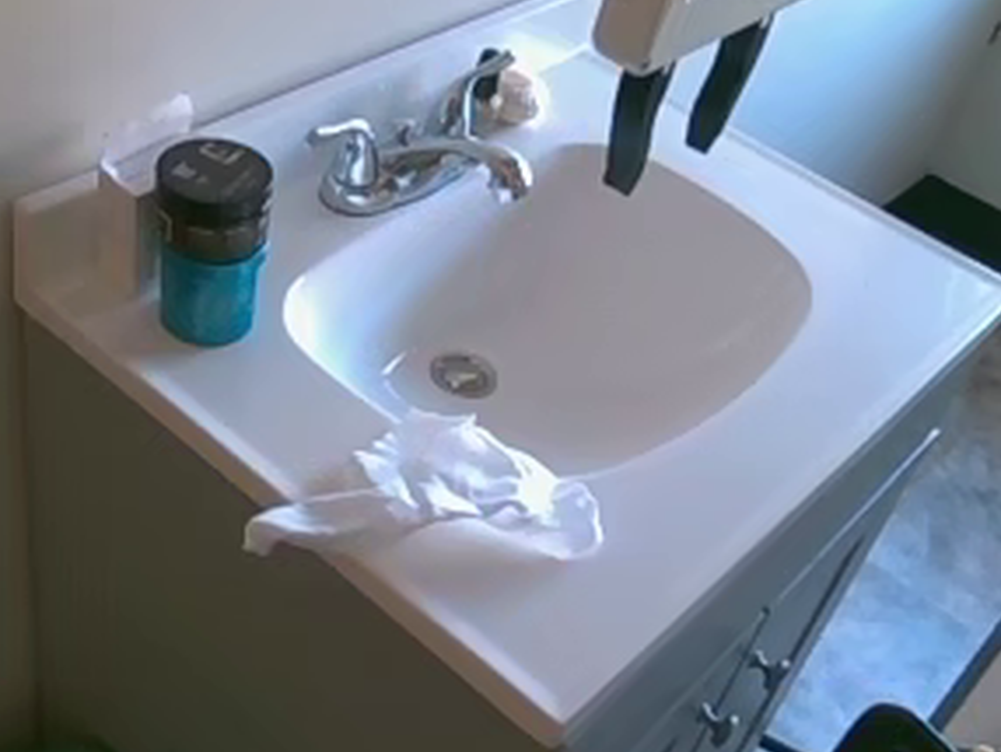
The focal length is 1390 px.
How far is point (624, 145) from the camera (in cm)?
81.6
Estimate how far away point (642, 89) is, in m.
0.782
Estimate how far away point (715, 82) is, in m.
0.863
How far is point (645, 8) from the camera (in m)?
0.714
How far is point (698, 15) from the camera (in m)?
0.747
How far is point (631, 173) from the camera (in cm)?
82.5
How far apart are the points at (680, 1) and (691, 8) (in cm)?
1.5
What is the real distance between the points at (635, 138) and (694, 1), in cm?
9.4
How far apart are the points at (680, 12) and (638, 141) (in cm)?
9.3
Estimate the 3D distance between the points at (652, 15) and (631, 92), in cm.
7.9
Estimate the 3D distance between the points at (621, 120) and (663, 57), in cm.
6.7
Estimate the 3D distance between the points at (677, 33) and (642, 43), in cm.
3.0
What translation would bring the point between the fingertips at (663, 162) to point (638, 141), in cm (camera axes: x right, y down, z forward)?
-2.7, -0.2, -5.9
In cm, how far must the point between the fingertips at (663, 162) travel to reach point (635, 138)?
6.6
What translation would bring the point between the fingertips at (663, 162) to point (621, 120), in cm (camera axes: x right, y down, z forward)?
-3.7, -1.4, -5.8
